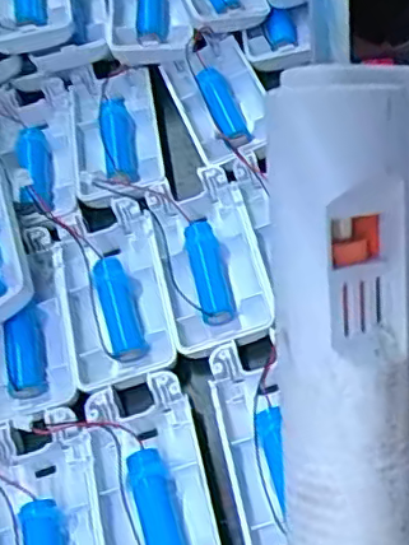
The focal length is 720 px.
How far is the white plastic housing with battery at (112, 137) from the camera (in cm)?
37.6
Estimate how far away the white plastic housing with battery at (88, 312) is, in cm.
33.5
